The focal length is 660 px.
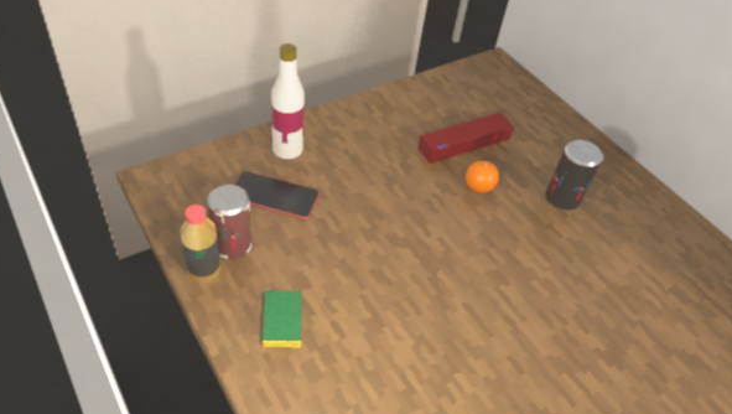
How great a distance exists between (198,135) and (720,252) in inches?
46.91

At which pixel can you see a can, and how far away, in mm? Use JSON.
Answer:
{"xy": [574, 175], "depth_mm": 1202}

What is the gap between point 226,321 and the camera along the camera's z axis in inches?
40.73

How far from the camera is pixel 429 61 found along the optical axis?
2620 mm

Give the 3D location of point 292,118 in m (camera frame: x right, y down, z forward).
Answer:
(-0.135, -0.163, 1.223)

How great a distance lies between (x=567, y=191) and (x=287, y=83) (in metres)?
0.539

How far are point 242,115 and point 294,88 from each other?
1.924 feet

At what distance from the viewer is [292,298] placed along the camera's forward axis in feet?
3.436

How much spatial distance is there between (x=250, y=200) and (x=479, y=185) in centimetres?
42.3

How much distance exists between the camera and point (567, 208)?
4.140 ft

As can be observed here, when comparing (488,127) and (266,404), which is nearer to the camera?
(266,404)

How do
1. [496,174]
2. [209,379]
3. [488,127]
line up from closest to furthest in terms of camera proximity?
[496,174] < [488,127] < [209,379]

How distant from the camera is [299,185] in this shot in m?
1.239

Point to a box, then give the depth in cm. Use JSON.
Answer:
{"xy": [465, 138], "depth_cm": 132.7}

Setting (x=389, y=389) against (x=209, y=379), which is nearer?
(x=389, y=389)

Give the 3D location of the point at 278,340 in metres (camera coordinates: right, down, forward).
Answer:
(-0.134, 0.202, 0.996)

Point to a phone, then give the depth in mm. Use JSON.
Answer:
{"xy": [279, 195], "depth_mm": 1217}

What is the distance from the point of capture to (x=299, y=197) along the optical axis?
1.218 metres

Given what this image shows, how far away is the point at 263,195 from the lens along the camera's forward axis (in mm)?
1213

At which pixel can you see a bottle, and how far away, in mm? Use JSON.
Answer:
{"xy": [287, 107], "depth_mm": 1201}

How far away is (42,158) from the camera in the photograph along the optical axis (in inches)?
82.09
